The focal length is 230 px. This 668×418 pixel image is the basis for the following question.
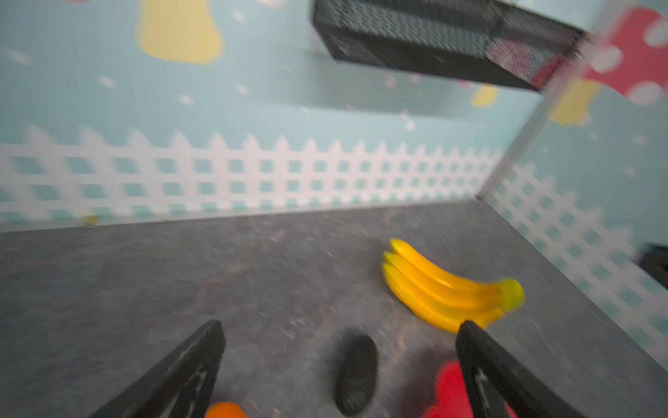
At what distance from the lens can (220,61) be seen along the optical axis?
0.37 meters

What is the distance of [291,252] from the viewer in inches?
18.16

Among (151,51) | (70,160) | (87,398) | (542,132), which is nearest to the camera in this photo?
(87,398)

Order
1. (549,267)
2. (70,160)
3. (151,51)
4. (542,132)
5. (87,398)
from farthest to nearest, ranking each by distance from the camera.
(542,132), (549,267), (70,160), (151,51), (87,398)

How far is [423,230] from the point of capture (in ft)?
1.95

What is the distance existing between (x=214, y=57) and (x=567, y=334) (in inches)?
31.26

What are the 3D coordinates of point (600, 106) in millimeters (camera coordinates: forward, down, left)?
(549, -214, -622)

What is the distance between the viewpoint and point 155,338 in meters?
0.32

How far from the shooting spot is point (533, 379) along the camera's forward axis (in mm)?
65

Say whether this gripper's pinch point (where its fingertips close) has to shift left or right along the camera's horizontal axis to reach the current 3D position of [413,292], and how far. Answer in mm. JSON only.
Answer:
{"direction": "right", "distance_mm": 134}

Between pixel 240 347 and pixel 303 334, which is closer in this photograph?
pixel 240 347

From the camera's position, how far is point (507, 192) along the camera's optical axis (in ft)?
2.48

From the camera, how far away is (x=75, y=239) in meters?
0.39

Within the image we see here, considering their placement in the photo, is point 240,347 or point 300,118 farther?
point 300,118

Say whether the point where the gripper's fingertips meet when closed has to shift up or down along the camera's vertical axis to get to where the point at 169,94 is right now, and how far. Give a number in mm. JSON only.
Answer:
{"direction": "up", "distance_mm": 215}

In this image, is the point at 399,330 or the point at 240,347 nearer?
the point at 240,347

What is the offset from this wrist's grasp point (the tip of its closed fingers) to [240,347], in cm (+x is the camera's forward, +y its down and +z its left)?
(23.3, 13.9, 13.4)

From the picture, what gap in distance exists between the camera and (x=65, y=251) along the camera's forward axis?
0.37 meters

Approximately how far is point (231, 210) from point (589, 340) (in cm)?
77.9

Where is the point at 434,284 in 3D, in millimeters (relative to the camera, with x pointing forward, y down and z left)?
(433, 140, -181)

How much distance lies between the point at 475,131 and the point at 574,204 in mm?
304

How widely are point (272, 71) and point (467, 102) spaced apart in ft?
1.52

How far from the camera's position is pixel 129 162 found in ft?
1.36

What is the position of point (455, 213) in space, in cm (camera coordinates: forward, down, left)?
(68.0, 2.7, -34.8)

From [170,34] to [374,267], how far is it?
1.622 ft

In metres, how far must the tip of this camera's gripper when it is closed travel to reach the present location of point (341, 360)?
0.30

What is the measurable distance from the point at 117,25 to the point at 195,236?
31.2 centimetres
